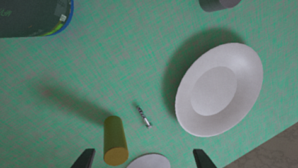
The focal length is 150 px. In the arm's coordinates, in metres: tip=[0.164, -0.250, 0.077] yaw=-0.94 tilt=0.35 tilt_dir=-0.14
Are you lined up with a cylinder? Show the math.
Cylinder: pixel (115, 141)
Spot straight below the gripper: (128, 104)
Gap right in the image ≈ -0.024 m
Gap up in the image ≈ -0.015 m
Image right, in the arm's axes = (cos(yaw), sin(yaw)) = (cos(-0.94), sin(-0.94)) = (0.590, -0.808)
Image up, in the arm's axes = (-sin(yaw), cos(yaw)) = (0.808, 0.590)
Move = gap right · image right + gap up · image up = -0.024 · (0.590, -0.808) + (-0.015) · (0.808, 0.590) = (-0.026, 0.011) m
Goal = tip + move = (0.164, -0.250) + (-0.026, 0.011) = (0.138, -0.239) m
Distance to move = √((-0.026)² + 0.011²) = 0.028 m
Lined up (within 0.02 m)? 0.028 ≥ 0.02, so no
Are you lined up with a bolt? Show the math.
Bolt: pixel (144, 117)
Spot straight below the gripper: (128, 104)
Gap right in the image ≈ 0.021 m
Gap up in the image ≈ -0.020 m
Image right, in the arm's axes = (cos(yaw), sin(yaw)) = (cos(-0.94), sin(-0.94)) = (0.590, -0.808)
Image up, in the arm's axes = (-sin(yaw), cos(yaw)) = (0.808, 0.590)
Move = gap right · image right + gap up · image up = 0.021 · (0.590, -0.808) + (-0.020) · (0.808, 0.590) = (-0.004, -0.029) m
Goal = tip + move = (0.164, -0.250) + (-0.004, -0.029) = (0.160, -0.279) m
Distance to move = √((-0.004)² + (-0.029)²) = 0.029 m
Lined up (within 0.02 m)? 0.029 ≥ 0.02, so no
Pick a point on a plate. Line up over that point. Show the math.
Plate: pixel (218, 89)
Spot straight below the gripper: (128, 104)
Gap right in the image ≈ 0.143 m
Gap up in the image ≈ 0.012 m
Image right, in the arm's axes = (cos(yaw), sin(yaw)) = (cos(-0.94), sin(-0.94)) = (0.590, -0.808)
Image up, in the arm's axes = (-sin(yaw), cos(yaw)) = (0.808, 0.590)
Move = gap right · image right + gap up · image up = 0.143 · (0.590, -0.808) + 0.012 · (0.808, 0.590) = (0.094, -0.108) m
Goal = tip + move = (0.164, -0.250) + (0.094, -0.108) = (0.258, -0.358) m
Distance to move = √(0.094² + (-0.108)²) = 0.143 m
Lined up before the move (within 0.02 m)? 0.143 ≥ 0.02, so no
